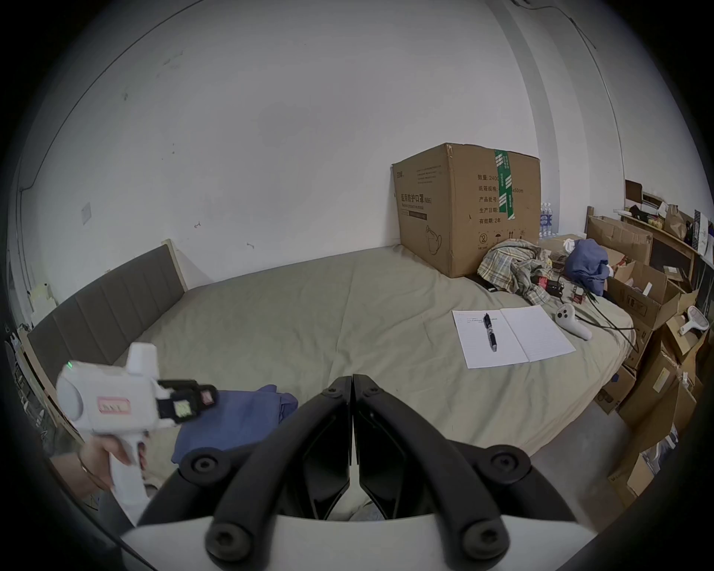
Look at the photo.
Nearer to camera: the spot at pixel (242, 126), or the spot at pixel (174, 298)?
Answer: spot at pixel (242, 126)
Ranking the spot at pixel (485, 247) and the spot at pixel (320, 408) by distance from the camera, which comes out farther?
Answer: spot at pixel (485, 247)
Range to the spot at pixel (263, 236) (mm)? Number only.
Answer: 1163
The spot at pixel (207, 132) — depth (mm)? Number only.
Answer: 836
